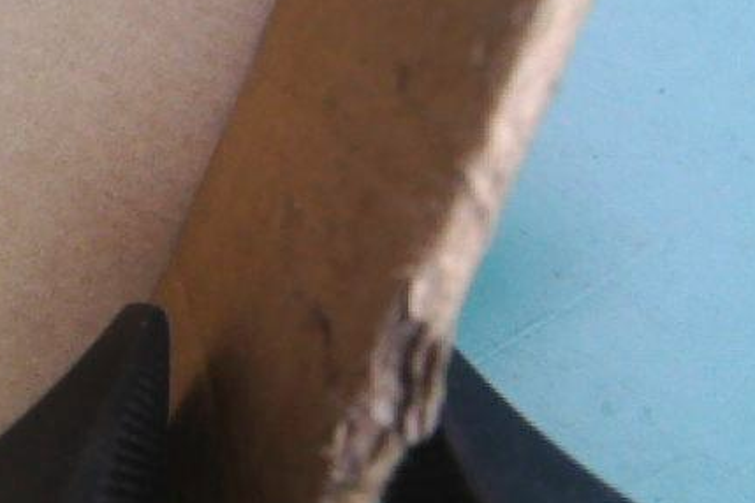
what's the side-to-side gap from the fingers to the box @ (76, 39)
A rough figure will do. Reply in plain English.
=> Close to 0.04m to the left.
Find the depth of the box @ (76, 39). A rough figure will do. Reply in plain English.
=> About 0.16m.
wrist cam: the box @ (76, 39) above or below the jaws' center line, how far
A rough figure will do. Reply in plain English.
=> Around 0.03m up, I think.
